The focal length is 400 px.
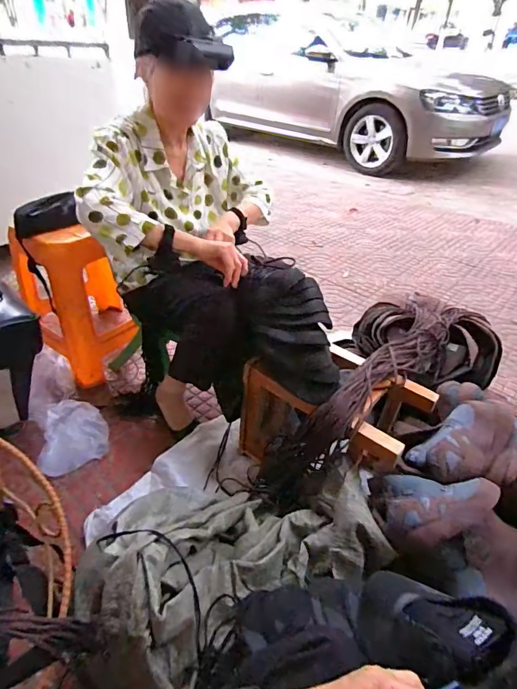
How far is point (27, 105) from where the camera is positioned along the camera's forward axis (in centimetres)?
160.4

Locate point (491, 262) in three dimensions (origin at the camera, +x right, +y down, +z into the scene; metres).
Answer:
(1.257, -0.440, 2.131)

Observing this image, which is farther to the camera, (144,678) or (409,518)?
(409,518)

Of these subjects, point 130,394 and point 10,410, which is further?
point 130,394

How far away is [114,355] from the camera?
4.331ft

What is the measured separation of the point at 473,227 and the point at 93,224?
8.202 ft

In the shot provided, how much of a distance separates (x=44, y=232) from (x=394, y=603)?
1191 mm

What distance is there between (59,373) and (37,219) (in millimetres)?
464

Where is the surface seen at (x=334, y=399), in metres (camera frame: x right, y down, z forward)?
(0.157, 0.115, 0.821)

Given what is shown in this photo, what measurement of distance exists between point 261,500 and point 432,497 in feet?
1.14

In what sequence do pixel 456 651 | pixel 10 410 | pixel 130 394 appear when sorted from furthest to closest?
pixel 130 394 > pixel 10 410 > pixel 456 651

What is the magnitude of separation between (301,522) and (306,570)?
0.300ft

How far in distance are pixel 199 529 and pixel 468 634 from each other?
1.406ft

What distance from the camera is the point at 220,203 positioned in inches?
42.65

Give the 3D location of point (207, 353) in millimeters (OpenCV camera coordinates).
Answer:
(-131, 24, 1020)

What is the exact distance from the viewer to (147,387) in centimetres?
125.3

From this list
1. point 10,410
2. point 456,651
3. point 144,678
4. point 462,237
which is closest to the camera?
point 456,651

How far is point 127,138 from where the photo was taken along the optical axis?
0.85 m

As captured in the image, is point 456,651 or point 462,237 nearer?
point 456,651

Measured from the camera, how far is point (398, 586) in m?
0.59

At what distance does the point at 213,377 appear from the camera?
103.1cm

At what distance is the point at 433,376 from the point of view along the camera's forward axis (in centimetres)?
105.5

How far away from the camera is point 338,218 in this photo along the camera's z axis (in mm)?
2573
